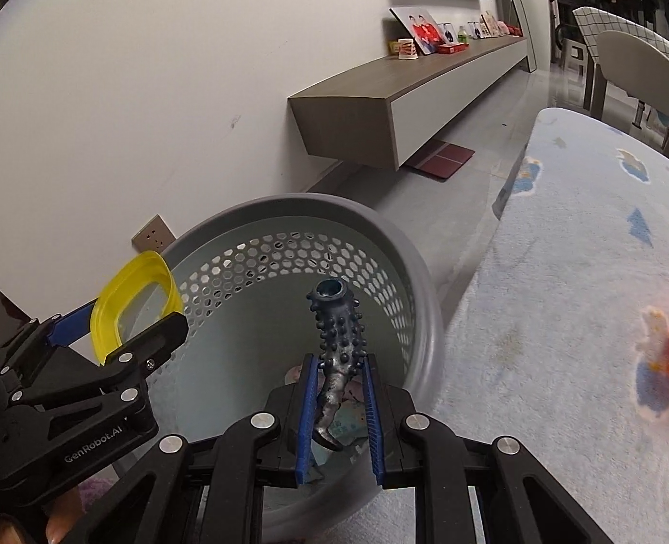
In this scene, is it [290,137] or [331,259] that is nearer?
[331,259]

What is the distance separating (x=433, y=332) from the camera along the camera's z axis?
0.463ft

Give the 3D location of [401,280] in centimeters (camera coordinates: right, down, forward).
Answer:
(4.2, 0.5, 18.4)

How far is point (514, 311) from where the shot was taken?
0.517 feet

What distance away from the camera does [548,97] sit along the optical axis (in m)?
1.487

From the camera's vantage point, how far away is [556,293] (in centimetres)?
15.7

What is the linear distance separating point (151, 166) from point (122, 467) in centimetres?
62.7

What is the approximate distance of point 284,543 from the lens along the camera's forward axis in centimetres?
9.5

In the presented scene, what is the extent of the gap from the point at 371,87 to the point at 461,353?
0.727 metres

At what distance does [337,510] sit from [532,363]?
0.129 meters

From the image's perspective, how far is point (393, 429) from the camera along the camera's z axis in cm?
7.4

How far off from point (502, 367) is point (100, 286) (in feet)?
2.448

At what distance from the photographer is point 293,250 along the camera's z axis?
0.290 meters

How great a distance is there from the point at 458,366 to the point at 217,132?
2.378 ft

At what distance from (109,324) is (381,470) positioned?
19.0 centimetres

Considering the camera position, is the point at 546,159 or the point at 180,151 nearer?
the point at 546,159

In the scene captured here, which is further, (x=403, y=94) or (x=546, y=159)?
(x=403, y=94)

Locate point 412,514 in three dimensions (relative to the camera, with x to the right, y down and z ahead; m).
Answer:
(0.037, 0.114, 0.102)

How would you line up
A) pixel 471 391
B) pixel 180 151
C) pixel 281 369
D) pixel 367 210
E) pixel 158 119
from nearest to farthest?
pixel 471 391 < pixel 367 210 < pixel 281 369 < pixel 158 119 < pixel 180 151

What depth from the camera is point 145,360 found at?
0.107m

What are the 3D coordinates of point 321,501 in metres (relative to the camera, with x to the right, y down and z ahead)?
(-0.006, 0.097, 0.098)

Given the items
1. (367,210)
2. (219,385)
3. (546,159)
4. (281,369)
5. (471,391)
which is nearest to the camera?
(471,391)

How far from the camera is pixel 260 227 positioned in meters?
0.275
